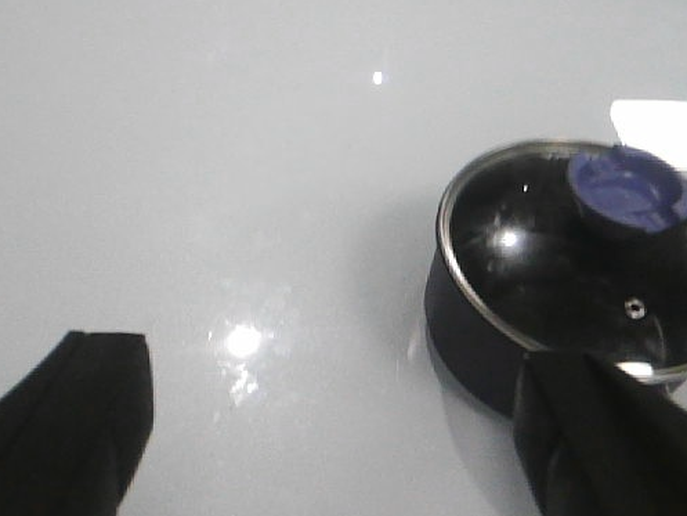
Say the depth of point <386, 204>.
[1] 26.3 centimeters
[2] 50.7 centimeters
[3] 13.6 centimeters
[2]

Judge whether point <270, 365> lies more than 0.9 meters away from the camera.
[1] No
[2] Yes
[1]

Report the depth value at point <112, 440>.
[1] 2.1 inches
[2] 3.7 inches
[2]

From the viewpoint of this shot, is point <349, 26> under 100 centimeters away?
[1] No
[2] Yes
[2]

